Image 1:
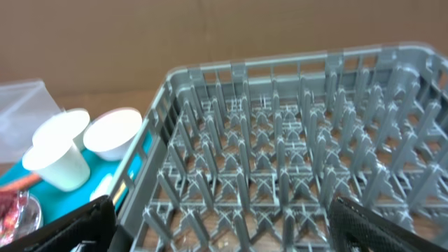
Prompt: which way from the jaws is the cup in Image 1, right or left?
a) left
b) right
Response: a

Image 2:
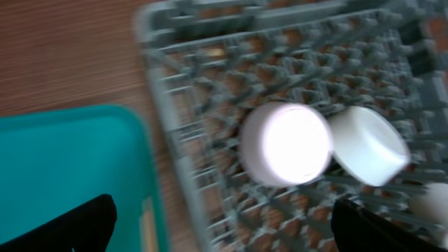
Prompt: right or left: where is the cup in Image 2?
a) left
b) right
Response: b

